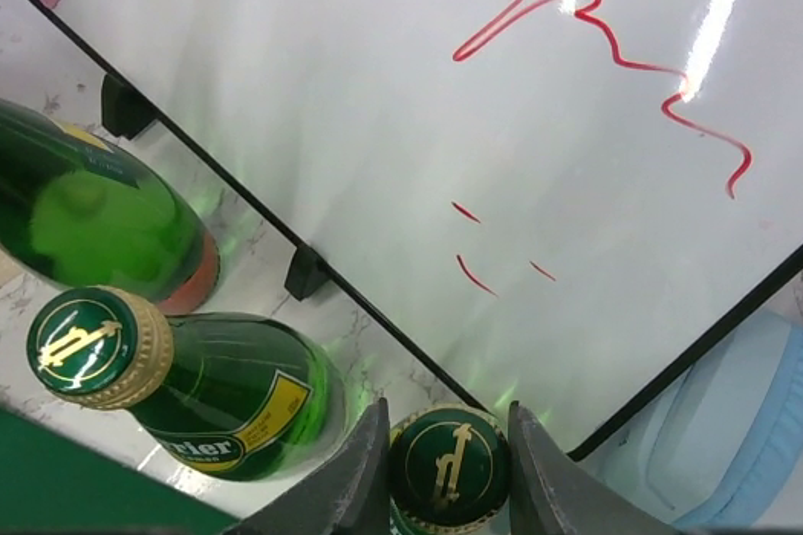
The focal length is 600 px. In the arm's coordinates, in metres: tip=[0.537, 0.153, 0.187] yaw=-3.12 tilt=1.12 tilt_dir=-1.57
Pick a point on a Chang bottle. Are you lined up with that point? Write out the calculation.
Chang bottle: at (69, 202)
Going straight down, the gripper lands at: (454, 424)
Offset right in the picture ≈ -0.140 m
Offset up in the picture ≈ 0.088 m
Picture right, in the arm's axes = (cos(yaw), sin(yaw)) = (cos(-3.12), sin(-3.12)) = (-1.000, -0.022)
Picture up, in the arm's axes = (-sin(yaw), cos(yaw)) = (0.022, -1.000)
Move = offset right × picture right + offset up × picture up = -0.140 × (-1.000, -0.022) + 0.088 × (0.022, -1.000) = (0.142, -0.085) m
New position = tip + move = (0.537, 0.153) + (0.142, -0.085) = (0.679, 0.068) m
Distance to move = √(0.142² + (-0.085)²) = 0.165 m
Lined up (within 0.02 m)? 0.165 ≥ 0.02, so no
